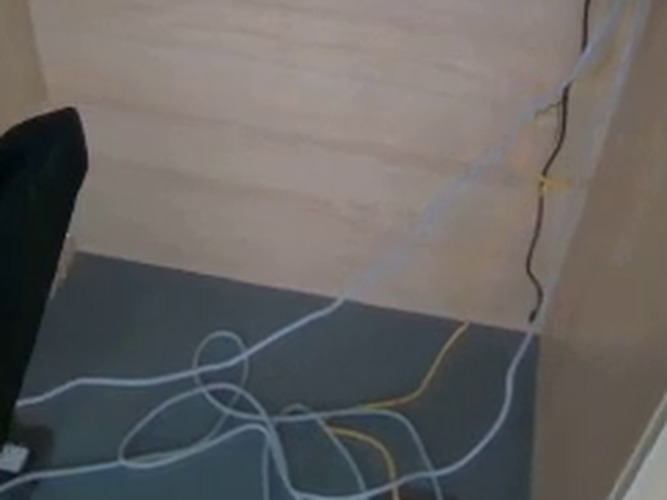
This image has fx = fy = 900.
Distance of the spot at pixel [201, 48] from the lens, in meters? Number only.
1.138

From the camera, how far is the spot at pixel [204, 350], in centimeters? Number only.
135.9

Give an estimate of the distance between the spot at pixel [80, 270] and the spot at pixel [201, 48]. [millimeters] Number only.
471

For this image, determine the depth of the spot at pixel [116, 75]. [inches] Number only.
47.2

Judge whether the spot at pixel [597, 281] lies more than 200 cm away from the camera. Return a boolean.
false

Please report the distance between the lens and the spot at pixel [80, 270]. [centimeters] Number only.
144.0

